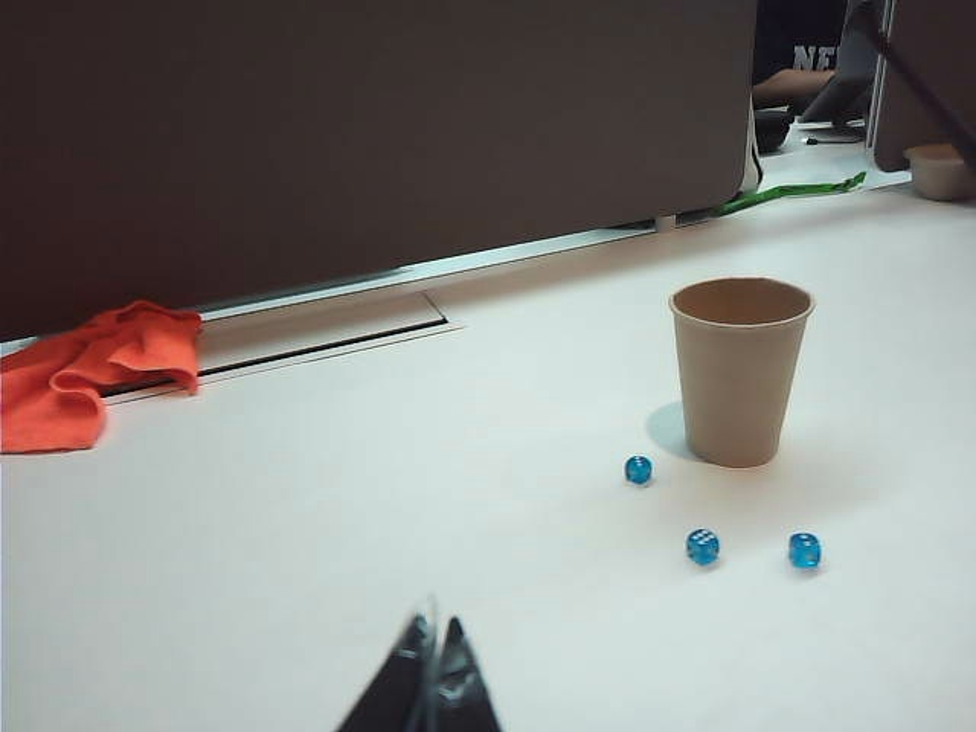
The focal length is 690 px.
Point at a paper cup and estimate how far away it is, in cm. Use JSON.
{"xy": [737, 327], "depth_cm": 34.8}
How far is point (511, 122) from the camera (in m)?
0.70
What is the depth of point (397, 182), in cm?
68.1
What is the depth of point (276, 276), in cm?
68.0
